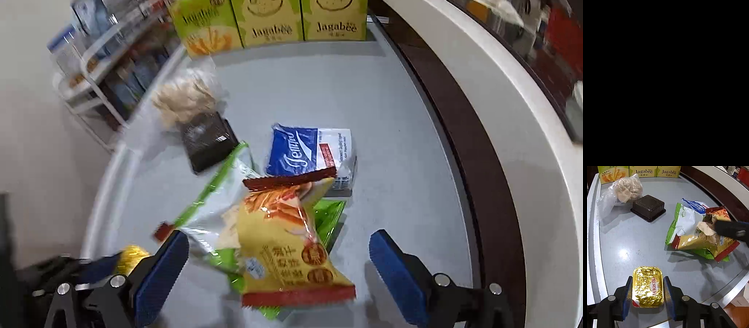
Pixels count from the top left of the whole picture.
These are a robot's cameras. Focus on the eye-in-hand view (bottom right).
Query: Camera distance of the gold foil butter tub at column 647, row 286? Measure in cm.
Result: Close to 10.2 centimeters.
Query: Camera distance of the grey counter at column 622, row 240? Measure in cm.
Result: Close to 14.5 centimeters.
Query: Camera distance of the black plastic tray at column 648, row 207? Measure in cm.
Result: Close to 16.8 centimeters.
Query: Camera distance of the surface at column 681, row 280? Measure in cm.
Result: Close to 13.4 centimeters.
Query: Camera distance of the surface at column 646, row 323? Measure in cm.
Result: Close to 9.3 centimeters.
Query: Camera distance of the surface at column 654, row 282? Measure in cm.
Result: Close to 10.7 centimeters.
